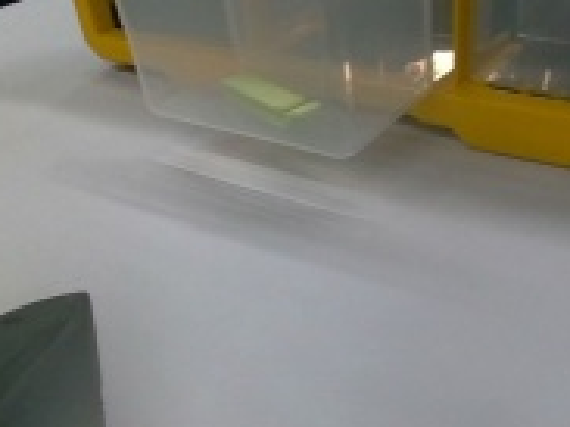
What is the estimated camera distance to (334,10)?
232mm

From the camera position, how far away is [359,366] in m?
0.199

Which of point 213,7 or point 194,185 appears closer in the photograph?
point 213,7

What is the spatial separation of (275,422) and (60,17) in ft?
1.605

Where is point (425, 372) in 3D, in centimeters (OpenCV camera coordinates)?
(4.2, 4.7, 19.4)

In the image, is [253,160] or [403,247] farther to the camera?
[253,160]

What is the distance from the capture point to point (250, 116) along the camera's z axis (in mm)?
279

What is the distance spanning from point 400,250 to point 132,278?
0.325ft

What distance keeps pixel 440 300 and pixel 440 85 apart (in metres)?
0.124

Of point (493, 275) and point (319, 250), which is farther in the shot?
point (319, 250)

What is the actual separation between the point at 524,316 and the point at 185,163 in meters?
0.182

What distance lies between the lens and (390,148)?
31.4 cm

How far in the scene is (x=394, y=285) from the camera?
22.9 centimetres

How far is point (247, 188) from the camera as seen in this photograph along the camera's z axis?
300 mm

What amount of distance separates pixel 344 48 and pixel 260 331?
102 mm

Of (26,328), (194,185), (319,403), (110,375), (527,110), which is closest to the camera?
(26,328)

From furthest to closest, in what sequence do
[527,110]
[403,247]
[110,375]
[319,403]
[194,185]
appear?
[194,185]
[527,110]
[403,247]
[110,375]
[319,403]

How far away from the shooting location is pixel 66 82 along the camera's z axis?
1.464 feet

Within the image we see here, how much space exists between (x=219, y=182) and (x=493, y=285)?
13.7 cm

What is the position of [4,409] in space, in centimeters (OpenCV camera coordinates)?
(-2.9, 2.0, 7.1)

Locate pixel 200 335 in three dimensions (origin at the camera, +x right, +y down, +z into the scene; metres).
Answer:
(-0.027, 0.040, 0.222)

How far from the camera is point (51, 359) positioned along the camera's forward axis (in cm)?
8.0

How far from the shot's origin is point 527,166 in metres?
0.284
